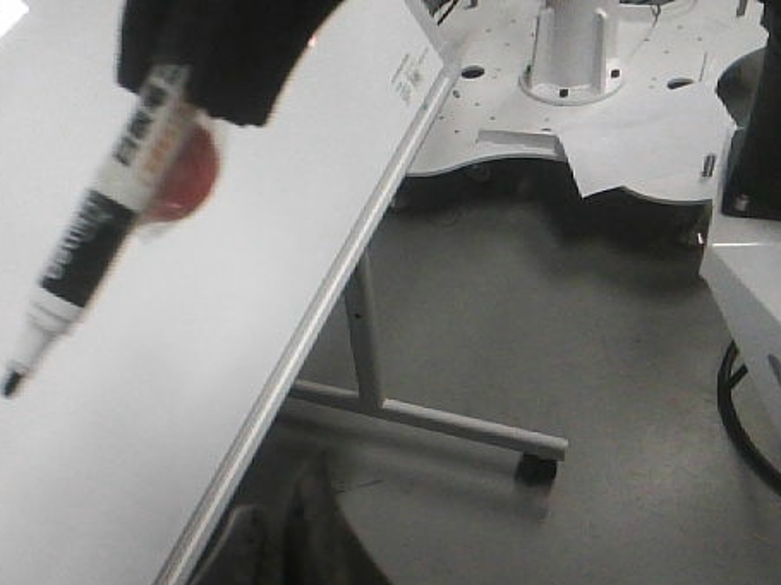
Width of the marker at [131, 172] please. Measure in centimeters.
1.3 centimeters
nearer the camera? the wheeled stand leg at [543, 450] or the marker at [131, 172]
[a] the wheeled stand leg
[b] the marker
b
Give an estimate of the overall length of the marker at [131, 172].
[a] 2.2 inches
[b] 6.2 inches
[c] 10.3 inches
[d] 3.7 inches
d
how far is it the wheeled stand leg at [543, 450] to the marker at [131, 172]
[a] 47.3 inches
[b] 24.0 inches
a
